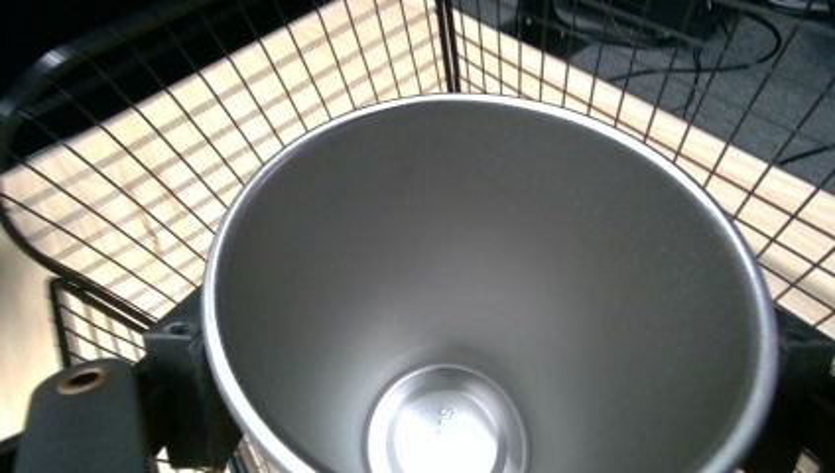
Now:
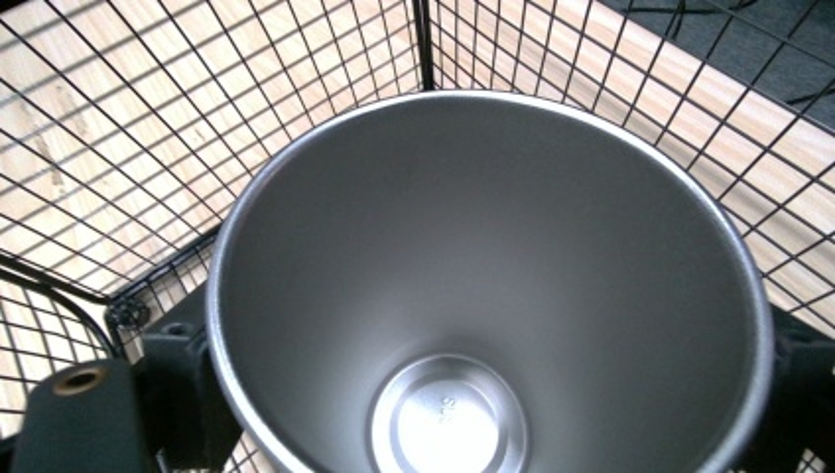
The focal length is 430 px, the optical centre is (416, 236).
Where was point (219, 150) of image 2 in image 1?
hidden
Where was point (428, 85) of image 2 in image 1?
hidden
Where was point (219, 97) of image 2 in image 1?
hidden
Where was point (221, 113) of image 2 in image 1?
hidden
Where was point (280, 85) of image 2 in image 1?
hidden
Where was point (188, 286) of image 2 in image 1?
hidden
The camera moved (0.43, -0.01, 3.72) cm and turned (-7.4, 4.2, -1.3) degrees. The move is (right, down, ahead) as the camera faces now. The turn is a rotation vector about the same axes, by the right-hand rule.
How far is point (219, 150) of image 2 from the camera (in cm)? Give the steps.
Same point in image 1: hidden, so can't triangulate
Depth by eye ≈ 25.2 cm
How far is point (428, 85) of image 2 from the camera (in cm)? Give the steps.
Same point in image 1: hidden, so can't triangulate
Depth by eye ≈ 24.7 cm
